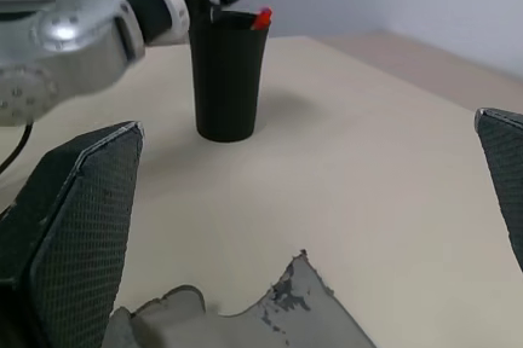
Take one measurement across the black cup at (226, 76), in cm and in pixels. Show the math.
Real size ~ 6.7 cm
Edges: (192, 71), (259, 81)
Size in pixels = sqrt((259 - 192)**2 + (81 - 71)**2) = 68 px
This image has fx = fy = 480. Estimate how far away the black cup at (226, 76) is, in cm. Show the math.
Depth = focal length * real size / size in pixels = 480 * 6.7 / 68 = 47.3 cm
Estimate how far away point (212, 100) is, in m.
0.46
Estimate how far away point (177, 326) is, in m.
0.26
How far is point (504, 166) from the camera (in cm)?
9.0
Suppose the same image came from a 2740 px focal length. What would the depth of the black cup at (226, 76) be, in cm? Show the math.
Depth = focal length * real size / size in pixels = 2740 * 6.7 / 68 = 270.0 cm
